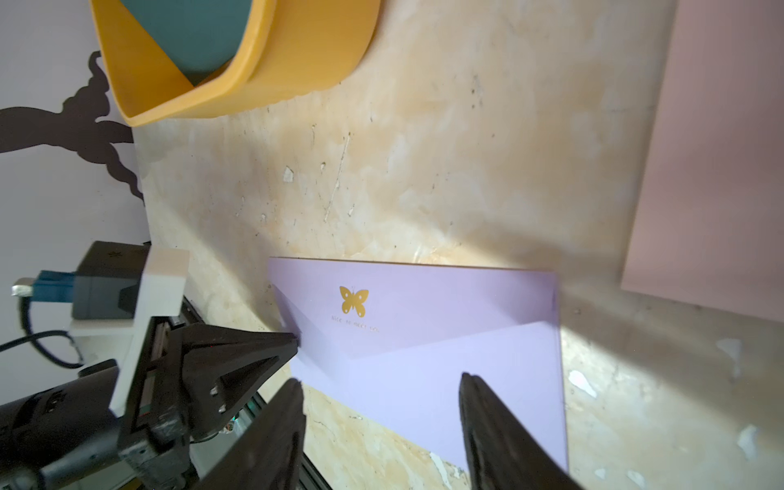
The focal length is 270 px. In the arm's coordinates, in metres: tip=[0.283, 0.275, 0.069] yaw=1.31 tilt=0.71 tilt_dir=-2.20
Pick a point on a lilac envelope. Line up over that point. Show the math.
Lilac envelope: at (424, 339)
Where the gripper would land: (456, 321)
Offset right in the image ≈ -0.018 m
Offset up in the image ≈ -0.017 m
Image right, in the arm's axes = (cos(yaw), sin(yaw)) = (cos(1.31), sin(1.31)) = (0.258, 0.966)
Image up, in the arm's axes = (-sin(yaw), cos(yaw)) = (-0.966, 0.258)
Move = offset right × image right + offset up × image up = -0.018 × (0.258, 0.966) + (-0.017) × (-0.966, 0.258) = (0.012, -0.022) m
Target = tip + move = (0.283, 0.275) + (0.012, -0.022) = (0.295, 0.253) m
Length of the move = √(0.012² + (-0.022)²) = 0.025 m
Lined up to begin with (within 0.02 m)? 0.025 ≥ 0.02, so no
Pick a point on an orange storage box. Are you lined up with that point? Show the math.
Orange storage box: at (297, 55)
Where the gripper would land: (456, 321)
Offset right in the image ≈ -0.055 m
Offset up in the image ≈ 0.112 m
Image right, in the arm's axes = (cos(yaw), sin(yaw)) = (cos(1.31), sin(1.31)) = (0.258, 0.966)
Image up, in the arm's axes = (-sin(yaw), cos(yaw)) = (-0.966, 0.258)
Move = offset right × image right + offset up × image up = -0.055 × (0.258, 0.966) + 0.112 × (-0.966, 0.258) = (-0.122, -0.024) m
Target = tip + move = (0.283, 0.275) + (-0.122, -0.024) = (0.161, 0.251) m
Length of the move = √((-0.122)² + (-0.024)²) = 0.124 m
Lined up (within 0.02 m)? 0.124 ≥ 0.02, so no
